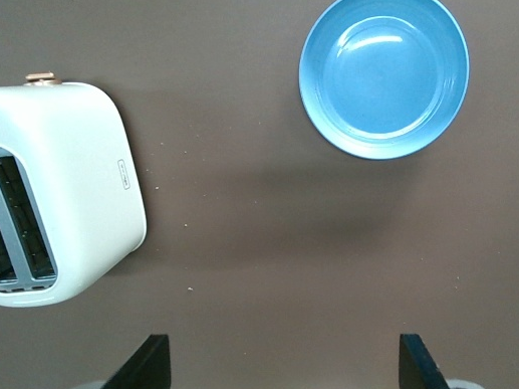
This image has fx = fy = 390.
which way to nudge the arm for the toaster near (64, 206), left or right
Left
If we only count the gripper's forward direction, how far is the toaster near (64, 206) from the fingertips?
21.9 centimetres
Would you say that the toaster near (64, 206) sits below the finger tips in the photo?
No
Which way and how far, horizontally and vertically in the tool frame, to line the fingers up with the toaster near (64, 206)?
Left by 23.2 centimetres, up by 3.2 centimetres
